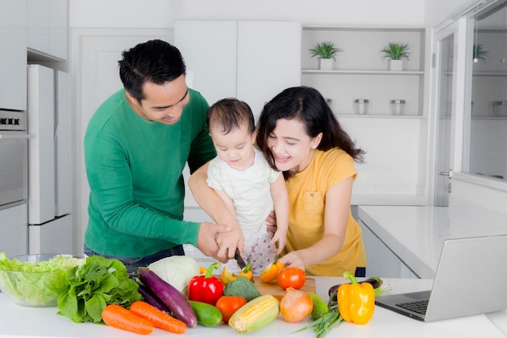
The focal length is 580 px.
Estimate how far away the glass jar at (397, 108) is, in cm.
496.1
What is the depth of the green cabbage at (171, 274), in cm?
147.0
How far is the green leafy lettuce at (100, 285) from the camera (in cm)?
131.7
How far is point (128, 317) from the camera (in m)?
1.260
